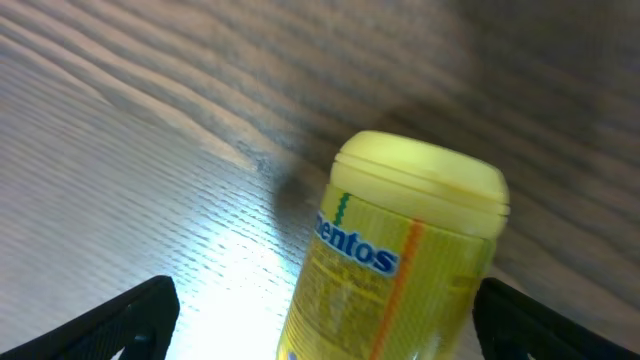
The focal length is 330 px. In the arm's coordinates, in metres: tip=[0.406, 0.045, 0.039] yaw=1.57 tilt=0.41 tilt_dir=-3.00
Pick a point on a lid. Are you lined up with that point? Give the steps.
Lid: pixel (405, 174)
Where the gripper would land: (319, 295)
Gap right in the image ≈ 0.023 m
Gap up in the image ≈ 0.036 m
Image right, in the arm's axes = (cos(yaw), sin(yaw)) = (cos(1.57), sin(1.57)) = (0.001, 1.000)
Image up, in the arm's axes = (-sin(yaw), cos(yaw)) = (-1.000, 0.001)
Move = gap right × image right + gap up × image up = 0.023 × (0.001, 1.000) + 0.036 × (-1.000, 0.001) = (-0.036, 0.023) m
New position = tip + move = (0.406, 0.045) + (-0.036, 0.023) = (0.370, 0.068) m
Distance to move = √((-0.036)² + 0.023²) = 0.043 m
Lined up (within 0.02 m)? 0.043 ≥ 0.02, so no
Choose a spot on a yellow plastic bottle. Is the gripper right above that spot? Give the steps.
Yellow plastic bottle: pixel (412, 218)
Where the gripper would land: (319, 295)
Gap right in the image ≈ 0.025 m
Gap up in the image ≈ 0.025 m
Image right, in the arm's axes = (cos(yaw), sin(yaw)) = (cos(1.57), sin(1.57)) = (0.001, 1.000)
Image up, in the arm's axes = (-sin(yaw), cos(yaw)) = (-1.000, 0.001)
Move = gap right × image right + gap up × image up = 0.025 × (0.001, 1.000) + 0.025 × (-1.000, 0.001) = (-0.025, 0.025) m
New position = tip + move = (0.406, 0.045) + (-0.025, 0.025) = (0.381, 0.070) m
Distance to move = √((-0.025)² + 0.025²) = 0.035 m
Lined up (within 0.02 m)? 0.035 ≥ 0.02, so no
